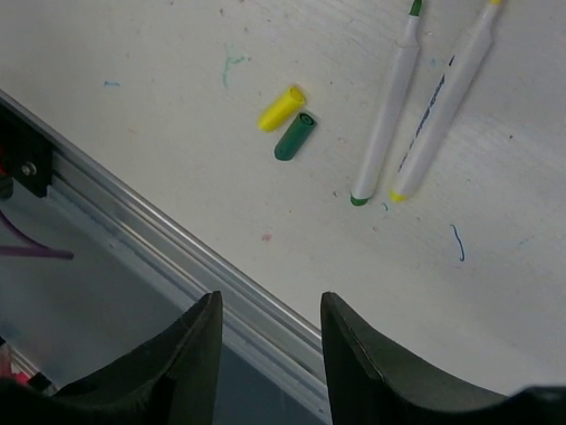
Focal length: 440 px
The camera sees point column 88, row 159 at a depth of 14.7 inches.
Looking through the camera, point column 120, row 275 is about 17.5 inches away.
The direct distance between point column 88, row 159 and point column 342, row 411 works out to 13.2 inches.
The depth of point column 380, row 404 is 2.9 inches.
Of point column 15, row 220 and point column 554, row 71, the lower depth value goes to point column 554, row 71.
